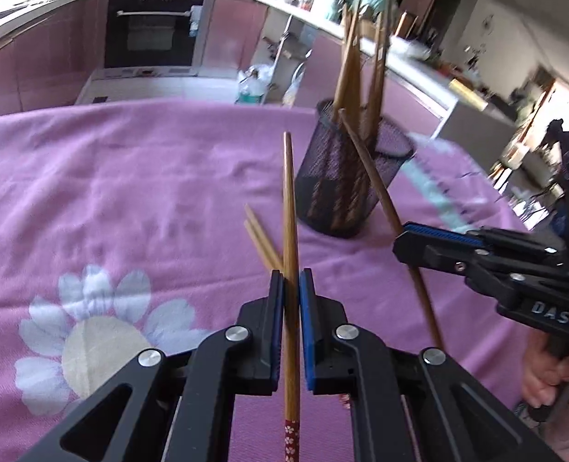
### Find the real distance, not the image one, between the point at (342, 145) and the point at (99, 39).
~226.7 cm

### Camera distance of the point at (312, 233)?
~24.6 cm

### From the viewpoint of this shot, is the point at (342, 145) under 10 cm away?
no

